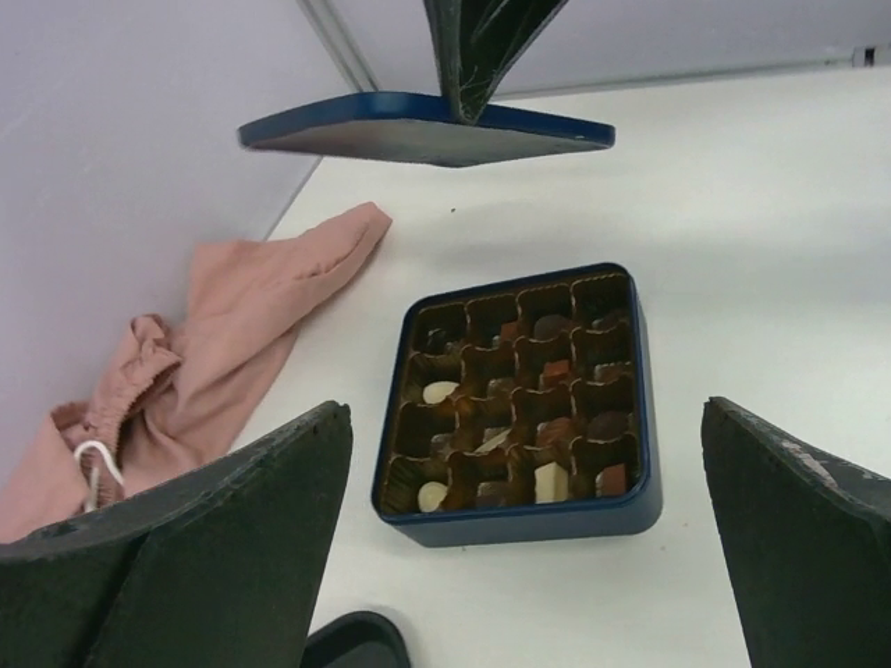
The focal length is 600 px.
If you removed whichever of the brown gridded insert or the blue lid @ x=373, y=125 is further right in the image, which would remain? -> the blue lid
Cropping steadily from the left border, which object starts losing pixels first: the brown gridded insert or the blue lid? -> the blue lid
